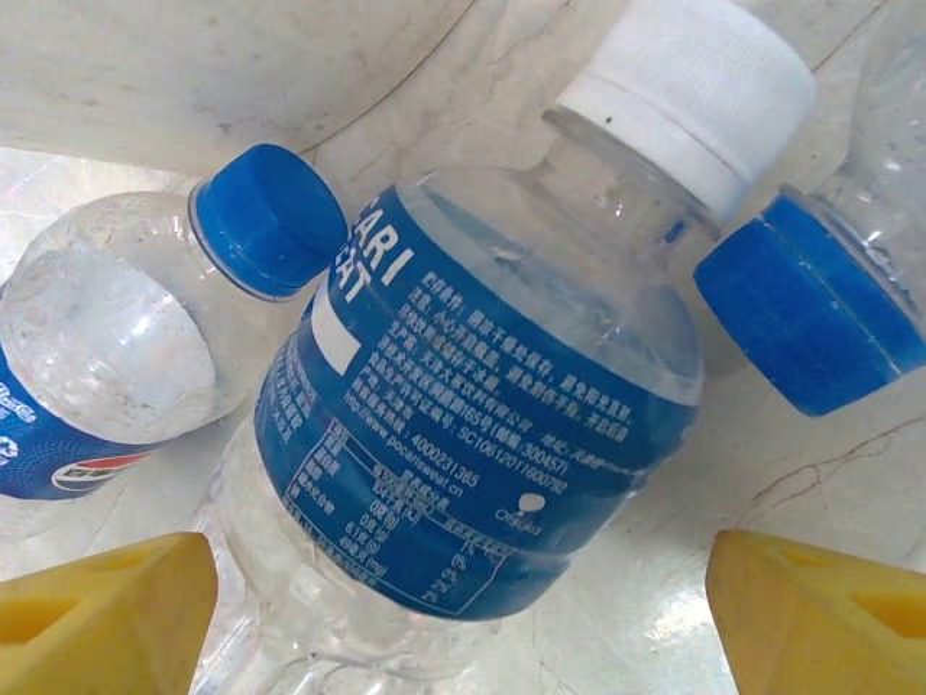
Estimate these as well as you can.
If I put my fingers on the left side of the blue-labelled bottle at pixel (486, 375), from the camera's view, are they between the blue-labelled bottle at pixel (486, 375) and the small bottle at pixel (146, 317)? yes
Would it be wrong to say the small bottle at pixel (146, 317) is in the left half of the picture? no
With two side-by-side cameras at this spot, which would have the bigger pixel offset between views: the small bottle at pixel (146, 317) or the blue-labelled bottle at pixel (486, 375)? the blue-labelled bottle
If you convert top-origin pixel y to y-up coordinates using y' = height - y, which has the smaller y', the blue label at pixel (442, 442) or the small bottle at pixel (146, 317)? the blue label
